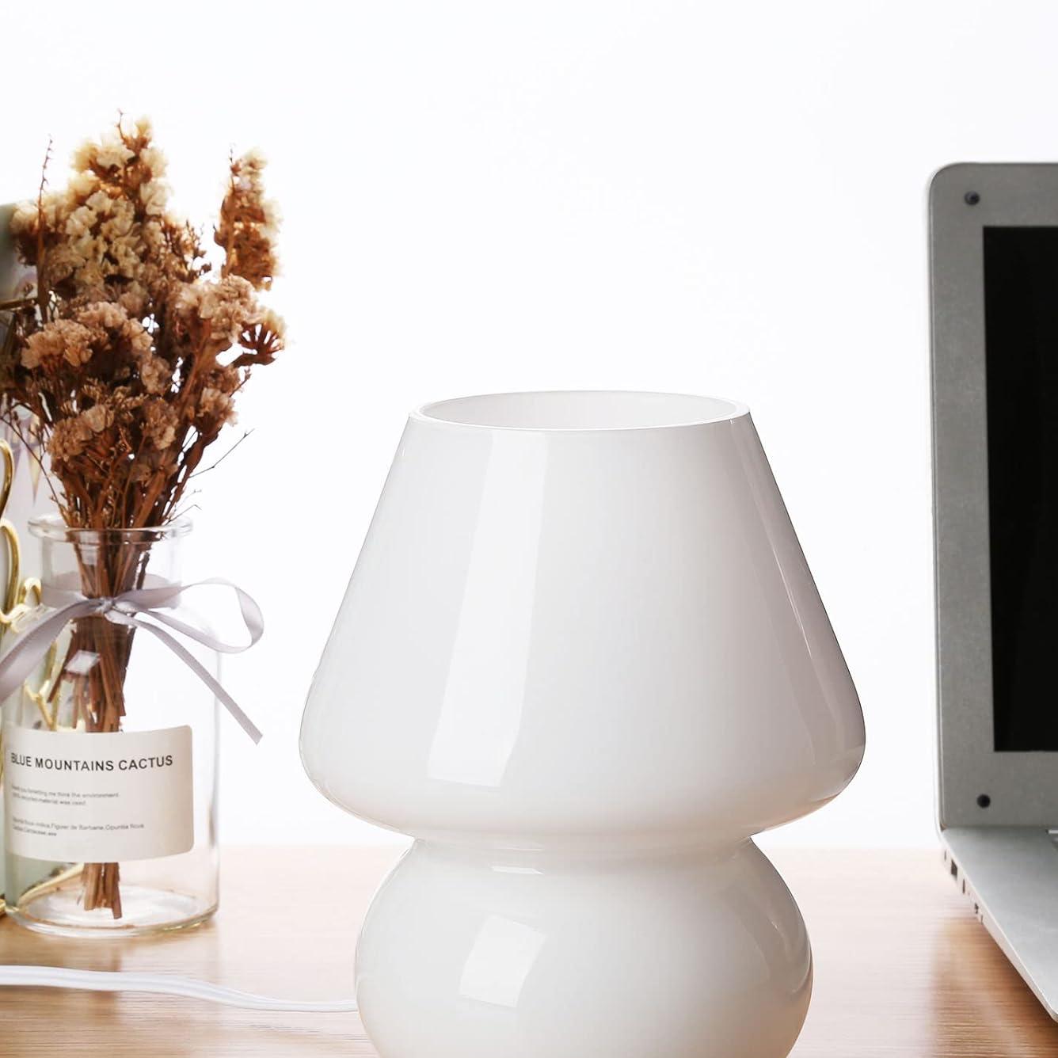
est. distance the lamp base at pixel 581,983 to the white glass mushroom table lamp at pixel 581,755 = 2.3 inches
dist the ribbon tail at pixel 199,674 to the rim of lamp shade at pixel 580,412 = 7.5 inches
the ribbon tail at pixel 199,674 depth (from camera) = 29.6 inches
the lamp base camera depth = 22.1 inches
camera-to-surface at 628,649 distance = 21.7 inches
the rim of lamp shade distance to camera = 24.9 inches
